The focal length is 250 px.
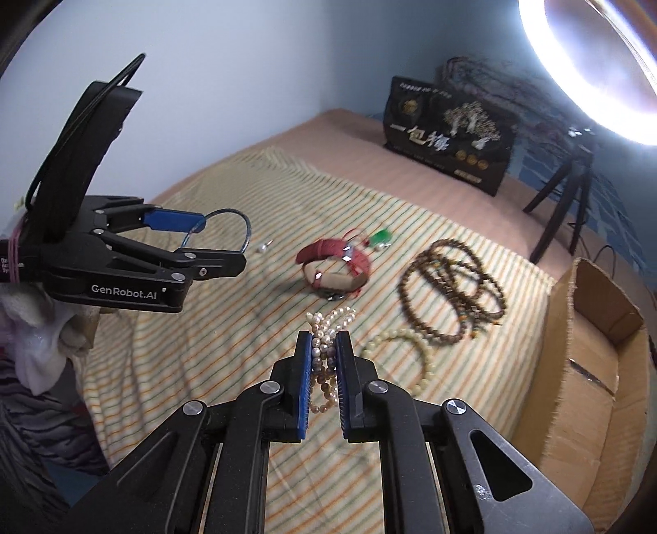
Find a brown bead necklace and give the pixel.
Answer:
(452, 284)

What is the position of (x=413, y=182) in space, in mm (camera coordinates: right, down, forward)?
(137, -138, 352)

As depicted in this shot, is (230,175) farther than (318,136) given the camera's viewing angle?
No

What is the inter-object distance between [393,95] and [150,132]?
0.427 metres

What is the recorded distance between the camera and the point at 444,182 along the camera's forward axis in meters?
0.356

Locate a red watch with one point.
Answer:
(335,267)

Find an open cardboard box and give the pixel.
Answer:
(596, 329)

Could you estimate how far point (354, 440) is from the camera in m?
0.065

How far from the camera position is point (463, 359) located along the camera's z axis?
0.588 ft

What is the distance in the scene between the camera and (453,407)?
0.061 meters

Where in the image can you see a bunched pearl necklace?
[329, 325]

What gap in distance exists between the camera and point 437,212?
0.305m

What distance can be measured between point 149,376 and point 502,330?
0.334m

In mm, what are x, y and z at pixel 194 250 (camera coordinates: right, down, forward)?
(-70, -12, 124)

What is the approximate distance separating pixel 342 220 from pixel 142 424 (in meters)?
0.304

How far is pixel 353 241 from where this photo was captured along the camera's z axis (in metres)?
0.273

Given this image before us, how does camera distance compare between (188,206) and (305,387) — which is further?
(188,206)

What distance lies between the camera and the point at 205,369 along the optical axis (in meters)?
0.188

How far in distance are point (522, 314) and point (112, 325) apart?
0.450 meters

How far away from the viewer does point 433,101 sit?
315 millimetres
